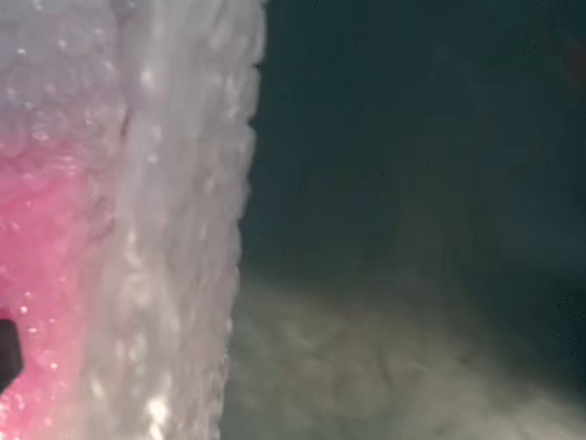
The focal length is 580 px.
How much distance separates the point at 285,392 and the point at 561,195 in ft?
0.218

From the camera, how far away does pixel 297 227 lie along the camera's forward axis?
0.135 metres

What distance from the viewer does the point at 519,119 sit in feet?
0.370

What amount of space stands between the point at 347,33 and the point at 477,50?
2.3 centimetres

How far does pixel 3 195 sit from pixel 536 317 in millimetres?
102

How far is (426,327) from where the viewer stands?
0.125 metres

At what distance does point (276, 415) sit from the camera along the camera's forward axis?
146 mm

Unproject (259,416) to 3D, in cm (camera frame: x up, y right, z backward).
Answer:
(-4.5, -0.9, -14.9)

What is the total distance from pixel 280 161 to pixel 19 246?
61 mm

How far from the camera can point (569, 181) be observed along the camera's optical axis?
4.36 inches

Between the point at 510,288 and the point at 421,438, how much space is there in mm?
33

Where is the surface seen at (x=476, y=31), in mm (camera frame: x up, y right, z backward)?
(29, 27, -114)

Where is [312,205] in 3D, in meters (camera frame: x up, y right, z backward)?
(0.003, 0.002, -0.133)

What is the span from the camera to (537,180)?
113 millimetres

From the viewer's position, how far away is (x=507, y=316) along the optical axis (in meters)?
0.118

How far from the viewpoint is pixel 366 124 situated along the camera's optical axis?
0.125 meters

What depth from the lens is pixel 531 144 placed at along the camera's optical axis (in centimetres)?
11.3
